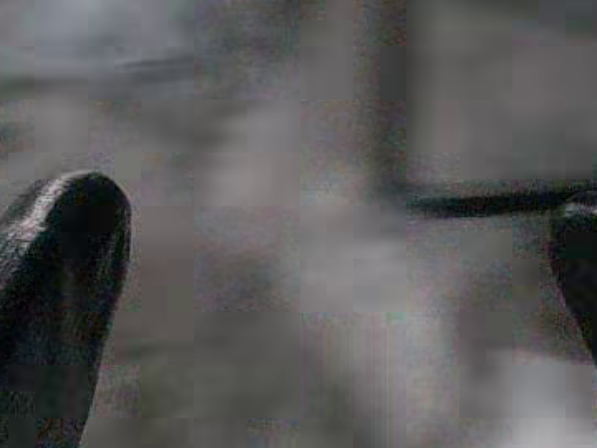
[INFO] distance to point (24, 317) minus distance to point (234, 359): -72.4 cm
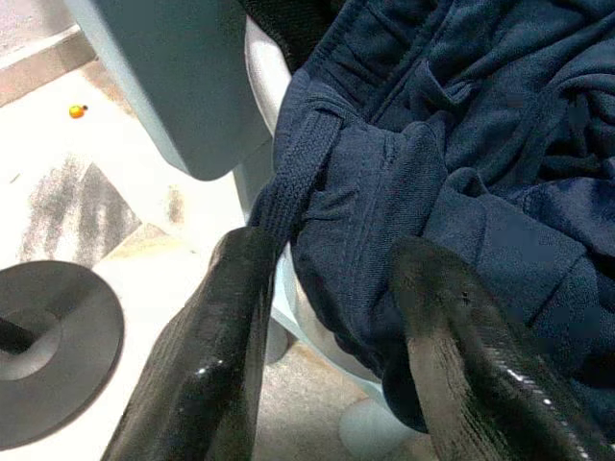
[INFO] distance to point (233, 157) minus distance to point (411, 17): 12.3 cm
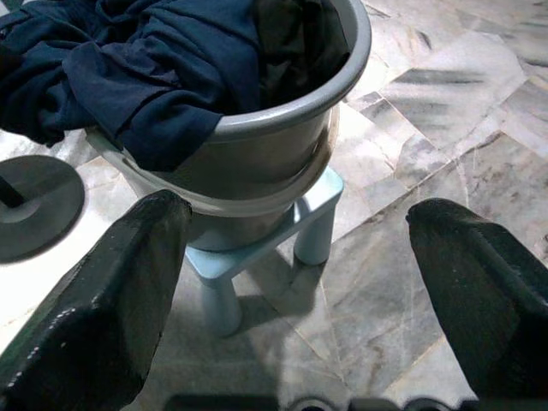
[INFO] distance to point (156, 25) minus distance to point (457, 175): -71.4 cm
